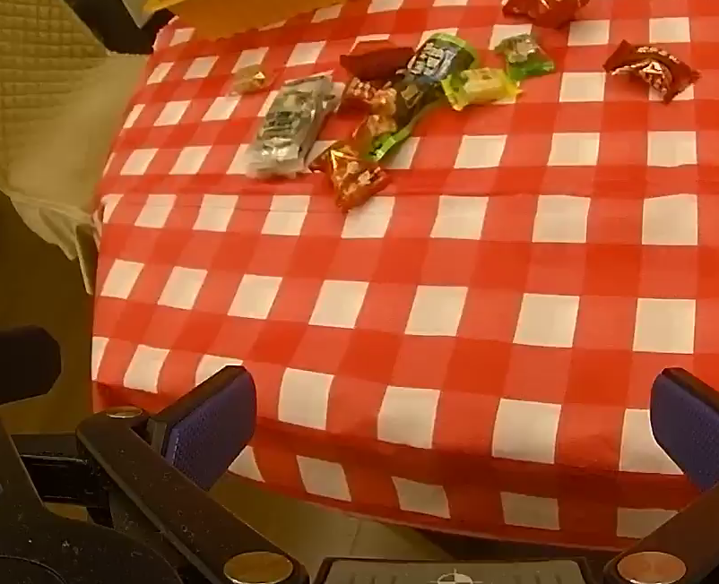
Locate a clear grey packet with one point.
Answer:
(287, 127)

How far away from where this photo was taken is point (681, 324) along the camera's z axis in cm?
28.2

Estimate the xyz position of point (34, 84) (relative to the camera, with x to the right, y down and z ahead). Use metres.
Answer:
(-0.745, -0.438, 1.337)

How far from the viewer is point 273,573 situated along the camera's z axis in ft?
0.200

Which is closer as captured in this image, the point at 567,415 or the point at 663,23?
the point at 567,415

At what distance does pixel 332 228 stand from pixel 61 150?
43.48 inches

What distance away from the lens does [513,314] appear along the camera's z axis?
12.56 inches

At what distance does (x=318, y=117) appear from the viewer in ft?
1.460

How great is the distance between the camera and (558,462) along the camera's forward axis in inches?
10.86

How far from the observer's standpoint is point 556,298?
0.315 m

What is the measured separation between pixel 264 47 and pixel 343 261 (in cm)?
26.3

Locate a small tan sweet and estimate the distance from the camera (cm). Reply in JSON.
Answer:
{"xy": [250, 78], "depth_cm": 50.5}

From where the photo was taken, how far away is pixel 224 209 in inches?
17.19

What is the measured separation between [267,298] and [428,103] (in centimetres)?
16.2

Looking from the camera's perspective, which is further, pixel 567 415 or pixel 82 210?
pixel 82 210

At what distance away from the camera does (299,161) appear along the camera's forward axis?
1.389 ft

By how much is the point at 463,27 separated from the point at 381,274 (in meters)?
0.219

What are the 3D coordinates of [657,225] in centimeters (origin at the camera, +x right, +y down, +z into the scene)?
(14.6, -3.1, 30.8)

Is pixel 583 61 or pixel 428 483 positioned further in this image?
pixel 583 61
